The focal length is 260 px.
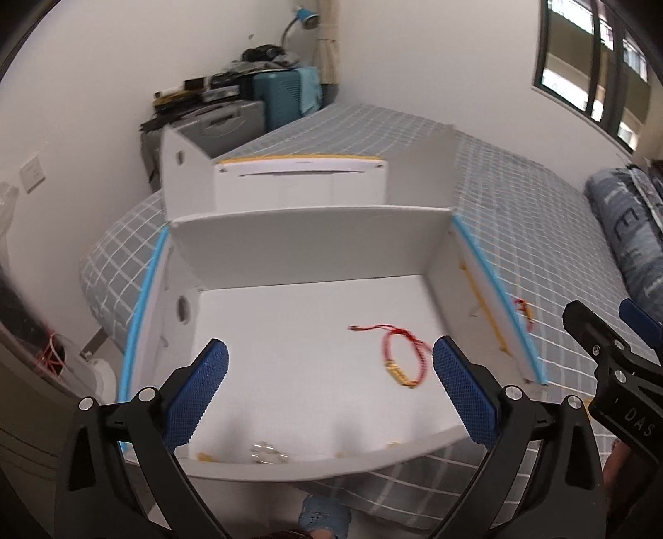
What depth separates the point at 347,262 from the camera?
12.70 inches

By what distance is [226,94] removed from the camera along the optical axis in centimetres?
72.2

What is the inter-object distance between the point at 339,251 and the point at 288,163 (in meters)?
0.248

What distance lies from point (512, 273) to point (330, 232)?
14.94 inches

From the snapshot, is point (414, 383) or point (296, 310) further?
point (296, 310)

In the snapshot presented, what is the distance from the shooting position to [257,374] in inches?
10.06

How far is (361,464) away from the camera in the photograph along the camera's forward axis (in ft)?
0.392

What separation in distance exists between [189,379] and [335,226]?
225mm

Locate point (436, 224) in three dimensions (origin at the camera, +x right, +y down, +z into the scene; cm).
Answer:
(13.1, -5.9, 29.1)

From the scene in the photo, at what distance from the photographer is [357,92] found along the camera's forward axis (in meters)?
1.083

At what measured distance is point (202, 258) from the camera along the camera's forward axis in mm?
275

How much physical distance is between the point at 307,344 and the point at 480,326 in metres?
0.197

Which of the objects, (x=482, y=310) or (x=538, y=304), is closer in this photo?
(x=482, y=310)

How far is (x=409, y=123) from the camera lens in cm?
95.7

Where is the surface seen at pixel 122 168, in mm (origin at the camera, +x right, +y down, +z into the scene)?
(-737, -371, 626)

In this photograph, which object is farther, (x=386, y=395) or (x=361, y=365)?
(x=361, y=365)

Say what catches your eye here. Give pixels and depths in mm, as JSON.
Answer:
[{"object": "gold charm", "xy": [398, 373], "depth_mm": 263}, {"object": "white cardboard box", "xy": [307, 245], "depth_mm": 290}]

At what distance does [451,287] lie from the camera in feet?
0.969
